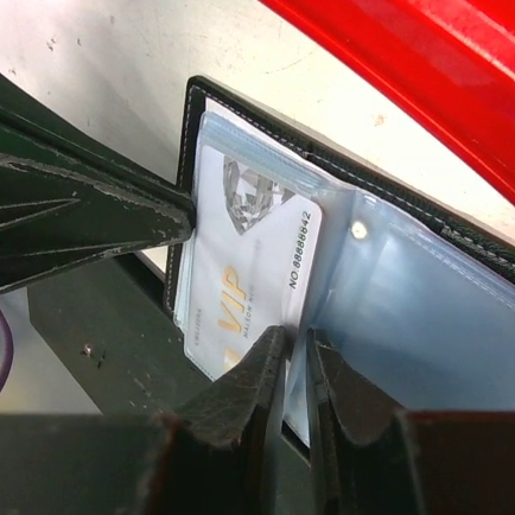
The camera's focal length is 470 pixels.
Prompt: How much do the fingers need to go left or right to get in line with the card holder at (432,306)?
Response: Right: 1.5 in.

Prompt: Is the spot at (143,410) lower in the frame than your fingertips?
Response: Yes.

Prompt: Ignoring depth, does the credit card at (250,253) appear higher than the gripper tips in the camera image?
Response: Yes.

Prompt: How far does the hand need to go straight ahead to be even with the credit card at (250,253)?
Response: 1.0 in.

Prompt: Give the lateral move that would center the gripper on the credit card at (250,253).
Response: Left: 0.6 in.

